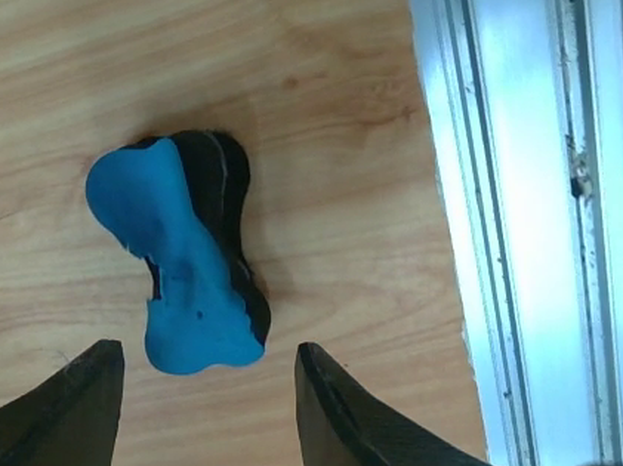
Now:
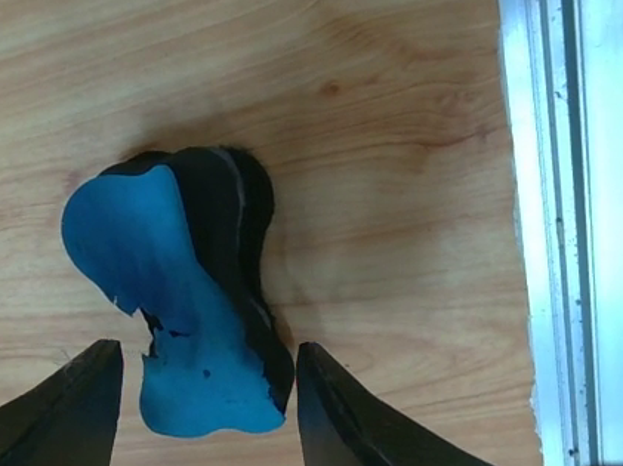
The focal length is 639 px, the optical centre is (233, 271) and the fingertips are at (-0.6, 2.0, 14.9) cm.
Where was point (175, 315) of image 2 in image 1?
[174, 264]
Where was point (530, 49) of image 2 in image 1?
[442, 56]
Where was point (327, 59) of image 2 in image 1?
[287, 60]
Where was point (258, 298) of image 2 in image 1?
[239, 256]
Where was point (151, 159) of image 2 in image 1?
[154, 138]
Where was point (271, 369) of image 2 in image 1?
[252, 308]
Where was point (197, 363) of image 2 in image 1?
[192, 305]
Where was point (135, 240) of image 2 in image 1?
[144, 202]
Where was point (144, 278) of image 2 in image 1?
[150, 234]
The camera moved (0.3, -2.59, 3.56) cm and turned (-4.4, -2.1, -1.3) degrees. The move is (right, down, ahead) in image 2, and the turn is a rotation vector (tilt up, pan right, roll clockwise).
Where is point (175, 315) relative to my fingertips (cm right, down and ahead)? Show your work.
Same point in image 1: (174, 264)
Lens distortion: small
Without the rotation = (174, 264) rotated by (4.4, 2.1, 1.3) degrees = (198, 214)
Parallax in y = 214 - 315 = -101 px
Pixels from centre = 214 - 271 = -57 px
Depth = (focal length * move down - pixels from centre * move ahead) / parallax = (639 * (-2.59) - (-57) * 3.56) / (-101) = (-1655.01 - (-202.92)) / (-101) = -1452.09 / (-101) = 14.4 cm
Right of the camera = (x - centre x) * depth / focal length = (175 - 233) * 14.4 / 639 = -1.3 cm
Down from the camera = (y - centre y) * depth / focal length = (315 - 271) * 14.4 / 639 = 1.0 cm
From the fingertips = (right, down, depth) - fingertips = (-1.3, 1.0, 14.4) - (-0.6, 2.0, 14.9) = (-0.7, -1.0, -0.5) cm
Between the fingers? yes
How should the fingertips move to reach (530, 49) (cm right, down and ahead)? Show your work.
Same point in image 1: (442, 56)
Lens distortion: small
Without the rotation = (442, 56) rotated by (4.4, 2.1, 1.3) degrees = (481, 2)
Parallax in x = 481 - 530 = -49 px
Pixels from centre = 481 - 233 = 248 px
Depth = (focal length * move right - pixels from centre * move ahead) / parallax = (639 * 0.3 - 248 * 3.56) / (-49) = (191.7 - 882.88) / (-49) = -691.18 / (-49) = 14.1 cm
Right of the camera = (x - centre x) * depth / focal length = (530 - 233) * 14.1 / 639 = 6.6 cm
Down from the camera = (y - centre y) * depth / focal length = (49 - 271) * 14.1 / 639 = -4.9 cm
From the fingertips = (right, down, depth) - fingertips = (6.6, -4.9, 14.1) - (-0.6, 2.0, 14.9) = (7.2, -6.9, -0.8) cm
Between the fingers? no
